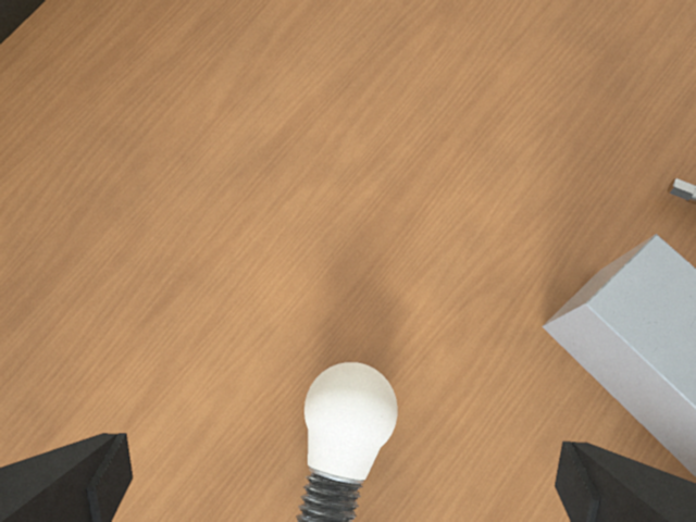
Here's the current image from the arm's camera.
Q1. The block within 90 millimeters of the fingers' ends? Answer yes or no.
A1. No.

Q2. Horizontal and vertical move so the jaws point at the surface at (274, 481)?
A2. Slide 35 millimeters to the left and 109 millimeters down.

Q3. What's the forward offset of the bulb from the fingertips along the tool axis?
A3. Looks like 95 millimeters.

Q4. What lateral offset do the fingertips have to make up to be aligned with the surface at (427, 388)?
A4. Approximately 39 millimeters to the right.

